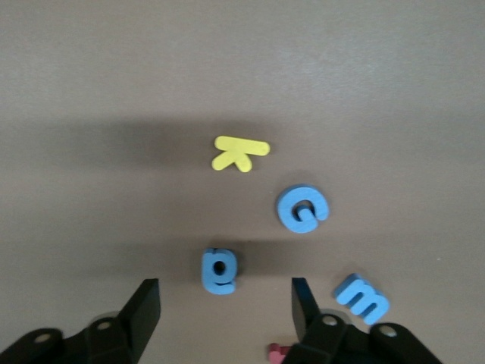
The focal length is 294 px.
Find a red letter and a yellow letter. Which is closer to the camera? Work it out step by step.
Red letter: pixel (279, 352), depth ≈ 22.5 cm
Yellow letter: pixel (239, 153), depth ≈ 18.4 cm
Compare the depths: 18.4 < 22.5
Closer: yellow letter
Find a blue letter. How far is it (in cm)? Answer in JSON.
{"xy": [220, 269], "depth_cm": 21.1}
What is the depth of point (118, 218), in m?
0.20
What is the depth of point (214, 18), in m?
0.17
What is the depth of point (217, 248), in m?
0.21
